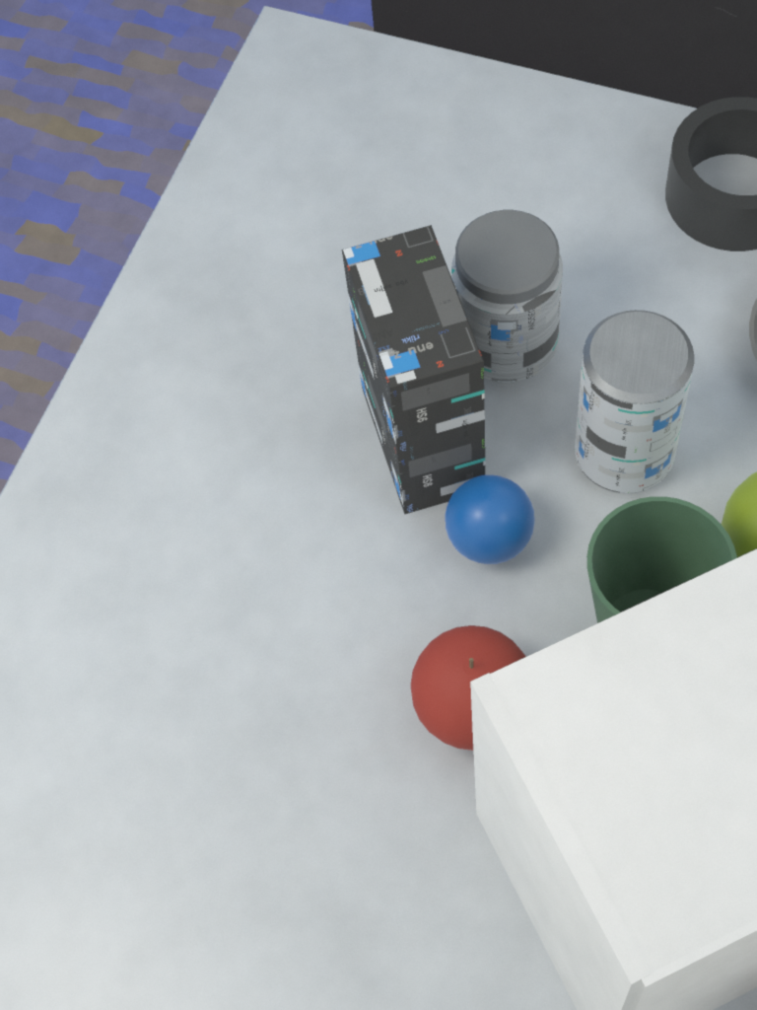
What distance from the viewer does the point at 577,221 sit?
44.72 inches

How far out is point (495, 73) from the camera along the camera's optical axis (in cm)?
120.5

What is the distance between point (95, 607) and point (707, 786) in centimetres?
45.5

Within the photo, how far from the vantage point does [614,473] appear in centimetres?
100.8

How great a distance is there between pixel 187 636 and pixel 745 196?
48.0cm

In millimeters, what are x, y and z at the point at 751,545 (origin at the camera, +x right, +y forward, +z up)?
(223, 944, -24)

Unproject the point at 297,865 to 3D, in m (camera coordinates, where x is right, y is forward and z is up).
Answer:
(-0.048, 0.934, -0.213)

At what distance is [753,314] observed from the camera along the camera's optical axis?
3.451ft

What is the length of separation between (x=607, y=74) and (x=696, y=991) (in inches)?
38.46

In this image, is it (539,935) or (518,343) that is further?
(518,343)

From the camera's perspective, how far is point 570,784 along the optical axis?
0.722 metres

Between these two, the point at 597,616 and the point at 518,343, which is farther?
the point at 518,343

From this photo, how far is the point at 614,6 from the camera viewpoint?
1.425 meters

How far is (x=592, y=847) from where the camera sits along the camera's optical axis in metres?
0.708

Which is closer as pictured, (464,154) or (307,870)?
(307,870)

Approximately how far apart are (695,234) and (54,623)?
519 millimetres

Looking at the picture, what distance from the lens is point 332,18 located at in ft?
6.972
